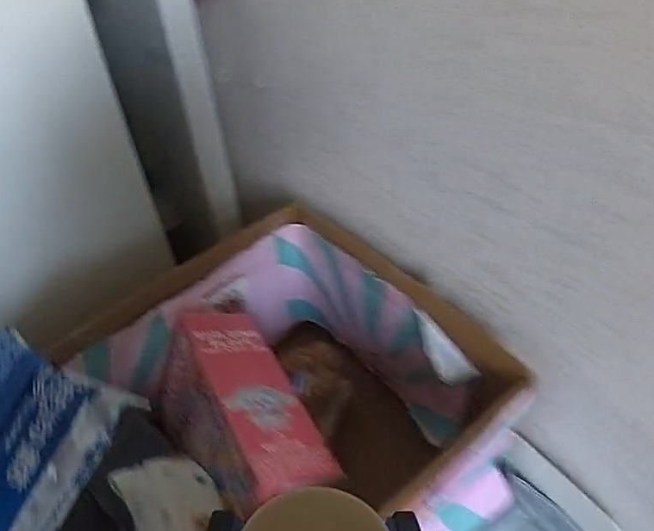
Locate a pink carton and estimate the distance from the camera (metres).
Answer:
(253, 409), 0.235 metres

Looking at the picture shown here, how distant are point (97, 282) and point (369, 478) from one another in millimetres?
201

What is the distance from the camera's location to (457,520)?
252 mm

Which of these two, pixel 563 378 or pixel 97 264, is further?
pixel 97 264

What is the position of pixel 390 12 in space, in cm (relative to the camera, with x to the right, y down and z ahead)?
(2.6, -10.7, 20.1)

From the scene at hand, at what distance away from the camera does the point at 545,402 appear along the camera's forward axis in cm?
23.9

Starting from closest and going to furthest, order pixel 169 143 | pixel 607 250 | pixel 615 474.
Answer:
pixel 607 250, pixel 615 474, pixel 169 143

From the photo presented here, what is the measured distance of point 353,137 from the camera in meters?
0.261

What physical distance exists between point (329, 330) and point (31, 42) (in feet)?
0.817

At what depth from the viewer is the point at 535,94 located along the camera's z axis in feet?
0.561

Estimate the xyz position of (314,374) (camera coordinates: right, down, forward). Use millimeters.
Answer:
(-7, 63, 302)

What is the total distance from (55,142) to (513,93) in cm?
21.6

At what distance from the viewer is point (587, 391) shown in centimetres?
21.4

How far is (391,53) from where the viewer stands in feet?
0.699

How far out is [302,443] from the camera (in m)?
0.226

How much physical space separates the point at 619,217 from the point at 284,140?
0.195 m

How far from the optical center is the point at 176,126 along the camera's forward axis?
311 mm

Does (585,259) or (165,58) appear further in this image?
(165,58)
